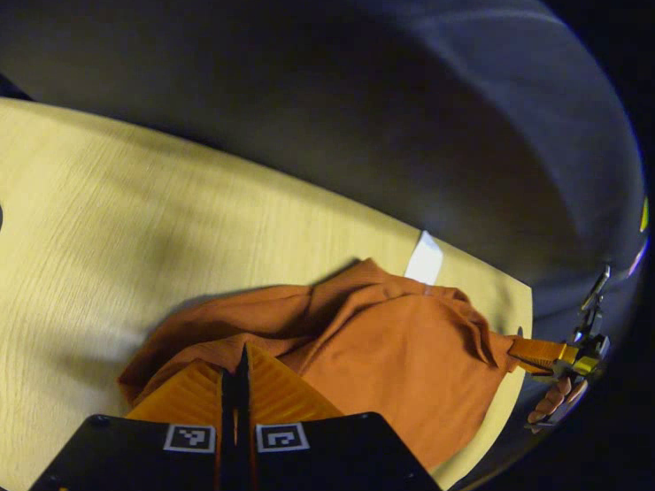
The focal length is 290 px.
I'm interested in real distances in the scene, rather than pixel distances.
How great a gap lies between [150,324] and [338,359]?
0.443 feet

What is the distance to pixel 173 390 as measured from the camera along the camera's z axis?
0.083m

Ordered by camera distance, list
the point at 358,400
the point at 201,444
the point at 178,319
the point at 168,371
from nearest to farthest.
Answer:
the point at 201,444, the point at 168,371, the point at 178,319, the point at 358,400

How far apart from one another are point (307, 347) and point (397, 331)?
0.096 meters

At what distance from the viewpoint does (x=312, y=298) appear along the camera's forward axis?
0.664 ft

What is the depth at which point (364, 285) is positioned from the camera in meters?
0.227

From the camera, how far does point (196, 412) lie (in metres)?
0.073

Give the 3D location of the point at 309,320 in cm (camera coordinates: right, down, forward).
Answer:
(-1.1, 6.1, 19.8)

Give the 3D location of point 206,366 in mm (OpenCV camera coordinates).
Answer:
(-50, 64, 108)

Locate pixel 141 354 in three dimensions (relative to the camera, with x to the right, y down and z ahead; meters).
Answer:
(-0.104, 0.077, 0.129)

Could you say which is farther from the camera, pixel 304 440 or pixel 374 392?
pixel 374 392

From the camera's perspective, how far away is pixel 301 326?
195mm

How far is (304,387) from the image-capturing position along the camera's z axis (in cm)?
10.1

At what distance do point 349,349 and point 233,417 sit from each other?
5.18 inches

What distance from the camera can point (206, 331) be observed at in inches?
6.19

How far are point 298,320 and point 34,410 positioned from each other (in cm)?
21.8

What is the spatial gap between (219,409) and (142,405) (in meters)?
0.028

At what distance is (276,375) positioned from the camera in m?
0.108

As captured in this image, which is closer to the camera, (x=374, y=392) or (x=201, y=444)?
(x=201, y=444)

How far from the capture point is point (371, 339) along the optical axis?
215 mm

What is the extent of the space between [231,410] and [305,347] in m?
0.094

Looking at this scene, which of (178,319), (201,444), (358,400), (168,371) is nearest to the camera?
(201,444)
